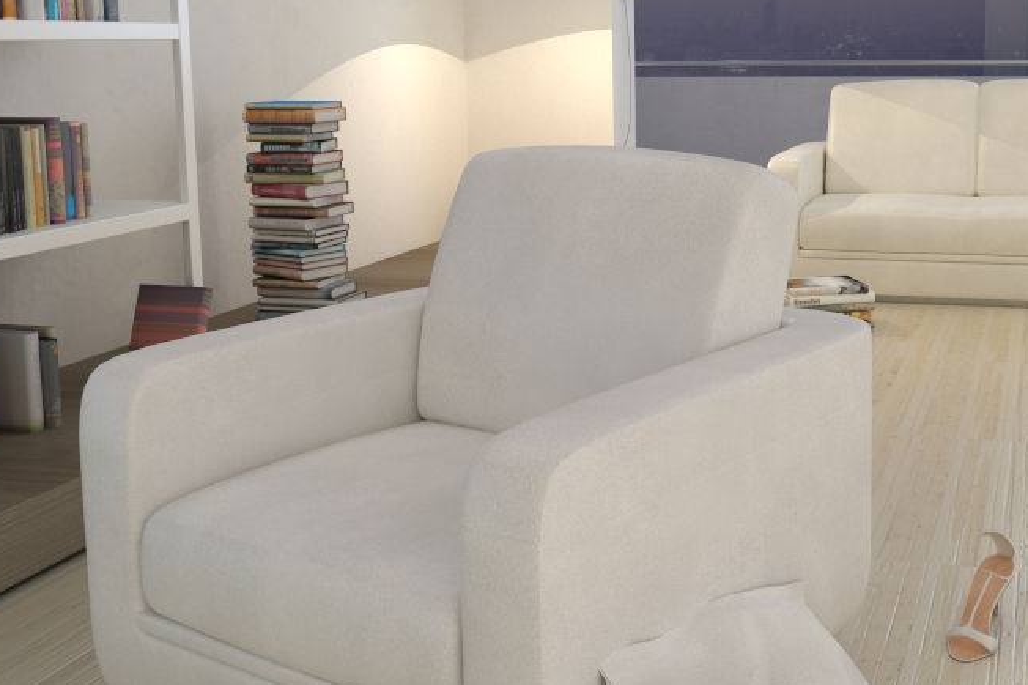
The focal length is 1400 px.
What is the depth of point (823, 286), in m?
5.063
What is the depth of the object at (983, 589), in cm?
244.9
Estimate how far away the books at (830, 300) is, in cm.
508.2
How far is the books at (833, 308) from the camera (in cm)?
508.6
